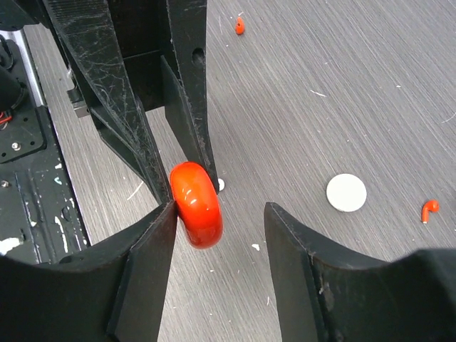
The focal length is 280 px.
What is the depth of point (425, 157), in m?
0.384
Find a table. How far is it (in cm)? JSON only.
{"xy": [356, 85], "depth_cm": 41.6}
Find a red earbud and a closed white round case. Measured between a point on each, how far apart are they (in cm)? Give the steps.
Red earbud: at (427, 209), depth: about 35.9 cm
Closed white round case: at (347, 193), depth: about 35.5 cm
Offset in the image plane: about 11.0 cm
Depth offset = 35.9 - 35.5 = 0.4 cm
Distance = sqrt(offset in the image plane^2 + depth offset^2) = sqrt(11.0^2 + 0.4^2) = 11.0 cm
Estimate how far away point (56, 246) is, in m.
0.353
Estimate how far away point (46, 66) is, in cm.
42.9
